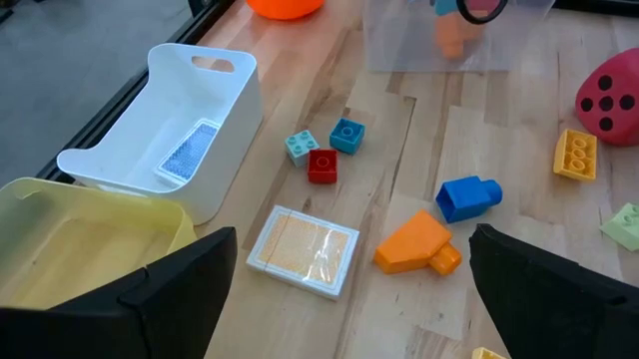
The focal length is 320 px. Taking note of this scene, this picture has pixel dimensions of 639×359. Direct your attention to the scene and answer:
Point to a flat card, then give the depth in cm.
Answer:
[302, 252], 30.3 cm

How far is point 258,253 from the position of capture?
0.30m

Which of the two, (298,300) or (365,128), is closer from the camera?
(298,300)

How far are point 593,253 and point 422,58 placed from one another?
30.6 centimetres

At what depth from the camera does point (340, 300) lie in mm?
296

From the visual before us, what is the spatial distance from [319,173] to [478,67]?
0.973 ft

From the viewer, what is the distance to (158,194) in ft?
0.90

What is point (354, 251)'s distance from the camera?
12.61 inches

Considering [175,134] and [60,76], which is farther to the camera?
[60,76]

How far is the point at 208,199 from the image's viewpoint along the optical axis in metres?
0.32

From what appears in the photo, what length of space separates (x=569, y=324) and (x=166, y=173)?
0.37 meters

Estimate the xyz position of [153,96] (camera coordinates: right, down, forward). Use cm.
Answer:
(-20.5, -10.5, 38.9)

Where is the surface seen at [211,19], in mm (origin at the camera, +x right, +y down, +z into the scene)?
(-188, -277, 543)

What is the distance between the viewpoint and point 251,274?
31.2cm

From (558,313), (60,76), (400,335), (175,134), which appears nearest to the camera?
(558,313)

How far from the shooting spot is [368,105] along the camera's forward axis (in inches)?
16.98

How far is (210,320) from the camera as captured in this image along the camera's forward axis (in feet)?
0.28

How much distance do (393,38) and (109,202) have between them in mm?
389
